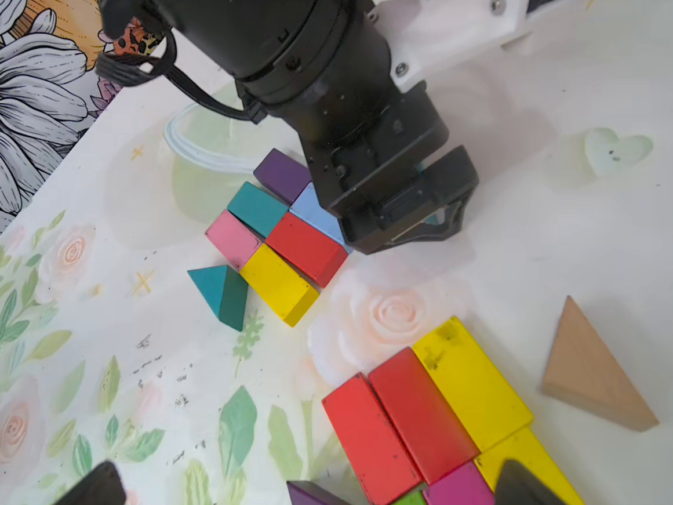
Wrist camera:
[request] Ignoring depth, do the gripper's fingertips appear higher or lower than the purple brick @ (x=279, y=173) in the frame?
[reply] lower
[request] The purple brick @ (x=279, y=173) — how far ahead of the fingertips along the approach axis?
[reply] around 25.4 cm
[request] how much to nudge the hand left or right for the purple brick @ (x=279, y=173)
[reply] left 2.5 cm
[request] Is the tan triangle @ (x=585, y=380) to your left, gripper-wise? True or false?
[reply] false
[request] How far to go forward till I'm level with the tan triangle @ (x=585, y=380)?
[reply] around 6.7 cm
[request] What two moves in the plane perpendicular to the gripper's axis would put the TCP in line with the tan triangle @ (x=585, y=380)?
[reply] right 12.0 cm / down 3.3 cm
